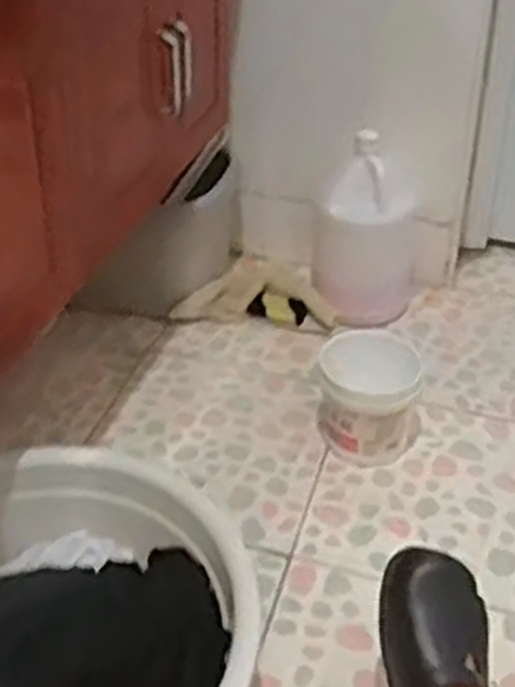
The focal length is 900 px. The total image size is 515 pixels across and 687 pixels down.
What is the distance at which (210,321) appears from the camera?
53.78 inches

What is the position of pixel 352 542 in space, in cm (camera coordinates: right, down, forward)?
(10.6, 21.9, 104.6)

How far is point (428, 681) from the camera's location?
78.9 cm

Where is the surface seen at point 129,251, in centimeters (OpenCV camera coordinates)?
(-20.2, -14.5, 139.9)

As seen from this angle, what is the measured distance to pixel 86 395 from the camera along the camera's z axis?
1.263 metres

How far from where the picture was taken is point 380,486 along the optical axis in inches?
44.27

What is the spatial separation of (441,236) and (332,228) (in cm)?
16.9

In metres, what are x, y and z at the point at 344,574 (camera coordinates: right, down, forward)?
(0.093, 0.244, 1.011)

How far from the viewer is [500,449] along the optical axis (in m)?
1.160

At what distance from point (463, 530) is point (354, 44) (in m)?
0.698

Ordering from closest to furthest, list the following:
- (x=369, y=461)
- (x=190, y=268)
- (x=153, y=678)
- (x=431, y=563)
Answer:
(x=153, y=678)
(x=431, y=563)
(x=369, y=461)
(x=190, y=268)

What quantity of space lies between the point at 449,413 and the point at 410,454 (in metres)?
0.095

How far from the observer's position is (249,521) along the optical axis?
1066mm

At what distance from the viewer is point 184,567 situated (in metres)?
0.828

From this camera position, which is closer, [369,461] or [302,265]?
[369,461]

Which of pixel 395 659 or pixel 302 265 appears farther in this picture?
pixel 302 265

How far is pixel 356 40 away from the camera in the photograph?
4.235ft

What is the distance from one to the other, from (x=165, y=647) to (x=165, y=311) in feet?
2.478

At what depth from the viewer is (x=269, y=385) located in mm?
1259

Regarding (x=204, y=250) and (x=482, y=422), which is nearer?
(x=482, y=422)

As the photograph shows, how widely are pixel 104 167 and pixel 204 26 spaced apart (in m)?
0.262

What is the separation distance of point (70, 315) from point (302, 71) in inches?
20.16

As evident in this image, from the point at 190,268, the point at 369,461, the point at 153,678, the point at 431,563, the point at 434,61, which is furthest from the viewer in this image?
the point at 190,268
